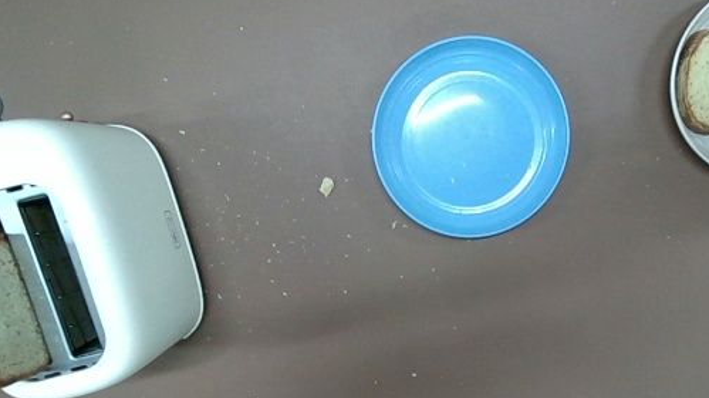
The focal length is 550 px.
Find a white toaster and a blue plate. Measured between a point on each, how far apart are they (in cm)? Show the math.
White toaster: at (80, 195), depth ≈ 41.6 cm
Blue plate: at (471, 131), depth ≈ 56.4 cm
Gap across the image ≈ 32.3 cm
Depth gap = 56.4 − 41.6 = 14.8 cm
Distance = √(gap across the image² + depth gap²) = √(32.3² + 14.8²) = 35.5 cm
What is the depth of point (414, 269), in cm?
59.2
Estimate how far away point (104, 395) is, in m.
0.603
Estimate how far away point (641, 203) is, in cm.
58.9
